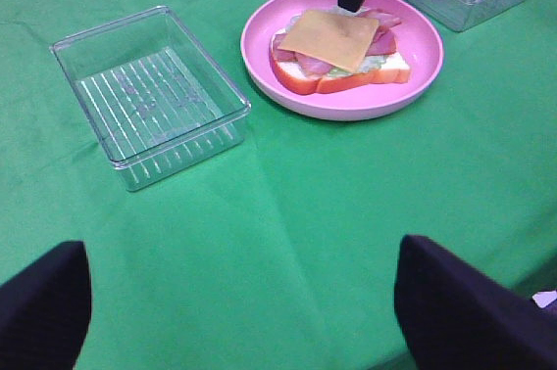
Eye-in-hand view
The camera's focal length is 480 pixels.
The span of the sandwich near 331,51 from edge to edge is 0.133 metres.
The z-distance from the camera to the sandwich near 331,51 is 0.505 metres.
